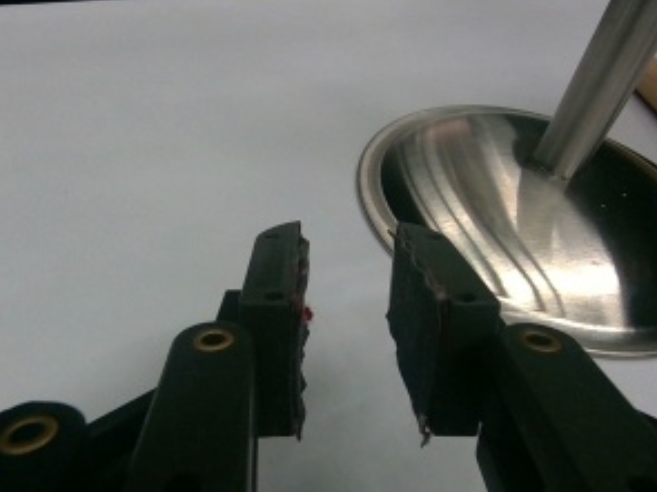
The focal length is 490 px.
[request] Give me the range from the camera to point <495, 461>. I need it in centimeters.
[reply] around 7.1 centimeters
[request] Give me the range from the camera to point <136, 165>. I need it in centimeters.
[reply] around 19.3 centimeters
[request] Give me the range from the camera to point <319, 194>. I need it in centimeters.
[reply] around 19.2 centimeters
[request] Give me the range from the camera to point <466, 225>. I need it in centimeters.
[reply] around 18.4 centimeters
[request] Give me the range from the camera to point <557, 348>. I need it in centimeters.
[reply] around 7.2 centimeters
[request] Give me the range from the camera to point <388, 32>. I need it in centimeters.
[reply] around 31.9 centimeters
